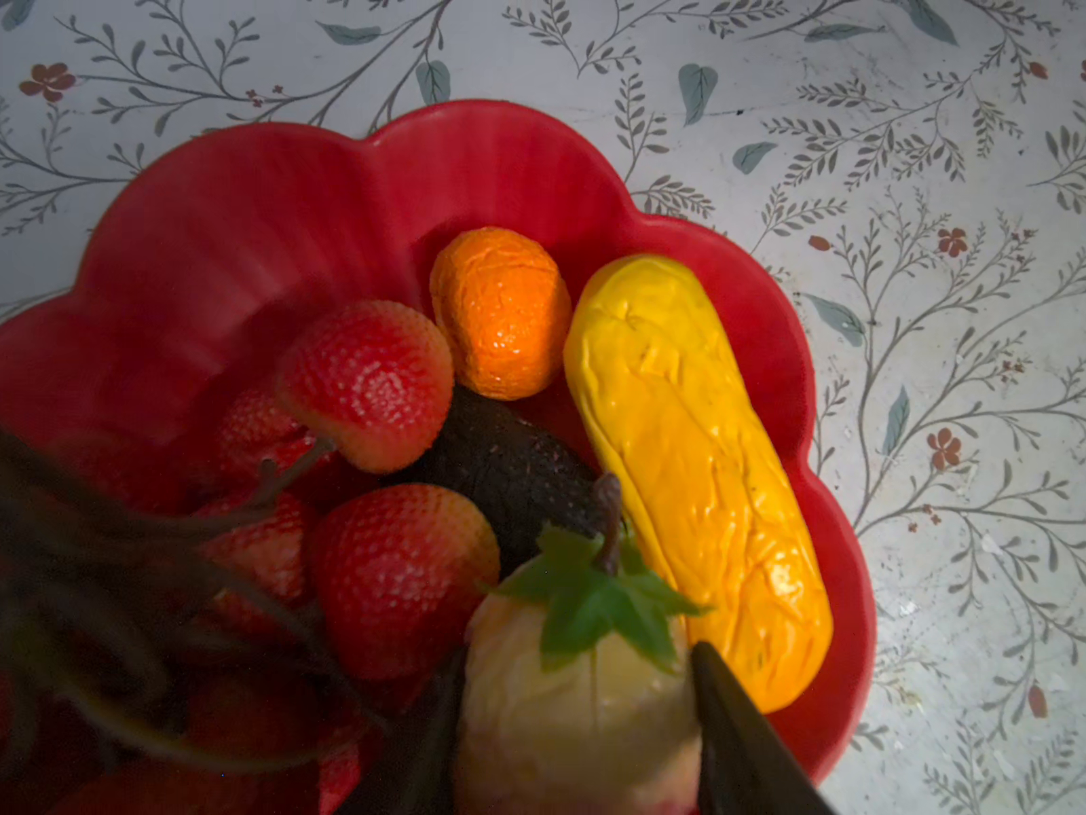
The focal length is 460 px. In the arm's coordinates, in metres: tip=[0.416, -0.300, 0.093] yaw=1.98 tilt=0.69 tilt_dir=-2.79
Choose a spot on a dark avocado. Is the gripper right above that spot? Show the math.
Dark avocado: at (512, 466)
Going straight down, the gripper lands at: (575, 671)
Offset right in the image: about -0.016 m
Offset up in the image: about 0.043 m
Image right, in the arm's axes = (cos(yaw), sin(yaw)) = (cos(1.98), sin(1.98)) = (-0.398, 0.917)
Image up, in the arm's axes = (-sin(yaw), cos(yaw)) = (-0.917, -0.398)
Move = offset right * image right + offset up * image up = -0.016 * (-0.398, 0.917) + 0.043 * (-0.917, -0.398) = (-0.033, -0.032) m
Goal = tip + move = (0.416, -0.300) + (-0.033, -0.032) = (0.383, -0.332) m
Distance to move = sqrt((-0.033)^2 + (-0.032)^2) = 0.046 m
Lined up (within 0.02 m)? 0.046 >= 0.02, so no
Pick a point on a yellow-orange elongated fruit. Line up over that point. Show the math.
Yellow-orange elongated fruit: at (696, 479)
Going straight down, the gripper lands at: (575, 671)
Offset right in the image: about 0.032 m
Offset up in the image: about 0.038 m
Image right, in the arm's axes = (cos(yaw), sin(yaw)) = (cos(1.98), sin(1.98)) = (-0.398, 0.917)
Image up, in the arm's axes = (-sin(yaw), cos(yaw)) = (-0.917, -0.398)
Move = offset right * image right + offset up * image up = 0.032 * (-0.398, 0.917) + 0.038 * (-0.917, -0.398) = (-0.048, 0.014) m
Goal = tip + move = (0.416, -0.300) + (-0.048, 0.014) = (0.368, -0.286) m
Distance to move = sqrt((-0.048)^2 + 0.014^2) = 0.050 m
Lined up before moving (within 0.02 m)? 0.050 >= 0.02, so no
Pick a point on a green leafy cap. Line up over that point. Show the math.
Green leafy cap: at (595, 606)
Going straight down, the gripper lands at: (575, 671)
Offset right in the image: about 0.002 m
Offset up in the image: about 0.015 m
Image right, in the arm's axes = (cos(yaw), sin(yaw)) = (cos(1.98), sin(1.98)) = (-0.398, 0.917)
Image up, in the arm's axes = (-sin(yaw), cos(yaw)) = (-0.917, -0.398)
Move = offset right * image right + offset up * image up = 0.002 * (-0.398, 0.917) + 0.015 * (-0.917, -0.398) = (-0.015, -0.004) m
Goal = tip + move = (0.416, -0.300) + (-0.015, -0.004) = (0.401, -0.304) m
Distance to move = sqrt((-0.015)^2 + (-0.004)^2) = 0.016 m
Lined up before moving (within 0.02 m)? 0.016 < 0.02, so yes
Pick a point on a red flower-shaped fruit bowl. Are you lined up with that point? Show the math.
Red flower-shaped fruit bowl: at (349, 176)
Going straight down, the gripper lands at: (575, 671)
Offset right in the image: about -0.070 m
Offset up in the image: about 0.128 m
Image right, in the arm's axes = (cos(yaw), sin(yaw)) = (cos(1.98), sin(1.98)) = (-0.398, 0.917)
Image up, in the arm's axes = (-sin(yaw), cos(yaw)) = (-0.917, -0.398)
Move = offset right * image right + offset up * image up = -0.070 * (-0.398, 0.917) + 0.128 * (-0.917, -0.398) = (-0.090, -0.115) m
Goal = tip + move = (0.416, -0.300) + (-0.090, -0.115) = (0.326, -0.415) m
Distance to move = sqrt((-0.090)^2 + (-0.115)^2) = 0.146 m
Lined up (within 0.02 m)? 0.146 >= 0.02, so no
